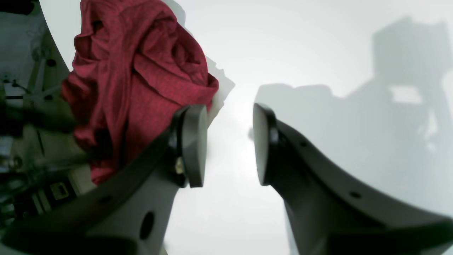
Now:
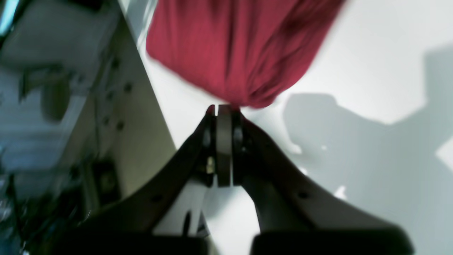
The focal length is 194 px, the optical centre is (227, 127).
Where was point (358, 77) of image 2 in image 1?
[244, 90]
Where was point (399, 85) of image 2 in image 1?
[267, 96]
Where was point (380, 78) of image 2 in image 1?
[256, 91]
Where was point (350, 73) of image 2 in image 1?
[239, 87]
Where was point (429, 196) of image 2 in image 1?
hidden
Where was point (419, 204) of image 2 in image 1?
hidden
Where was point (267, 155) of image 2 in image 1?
on the gripper
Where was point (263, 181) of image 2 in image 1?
on the gripper
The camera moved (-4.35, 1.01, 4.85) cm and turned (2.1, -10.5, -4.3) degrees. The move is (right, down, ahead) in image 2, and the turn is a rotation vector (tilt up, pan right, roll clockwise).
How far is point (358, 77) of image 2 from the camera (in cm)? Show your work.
In image 1: (244, 90)
Lens distortion: small
Without the rotation = (244, 90) rotated by (-2.1, 10.5, 4.3) degrees = (283, 99)
Parallax in x = 283 − 358 = -75 px
Pixels from centre = 283 − 227 = 56 px
Depth = (focal length × move right − pixels from centre × move ahead) / parallax = (194 × (-4.35) − 56 × 4.85) / (-75) = (-843.9 − 271.6) / (-75) = -1115.5 / (-75) = 14.9 cm
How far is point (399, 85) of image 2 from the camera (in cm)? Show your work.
In image 1: (267, 96)
Lens distortion: small
Without the rotation = (267, 96) rotated by (-2.1, 10.5, 4.3) degrees = (308, 106)
Parallax in x = 308 − 399 = -91 px
Pixels from centre = 308 − 227 = 81 px
Depth = (focal length × move right − pixels from centre × move ahead) / parallax = (194 × (-4.35) − 81 × 4.85) / (-91) = (-843.9 − 392.85) / (-91) = -1236.75 / (-91) = 13.6 cm
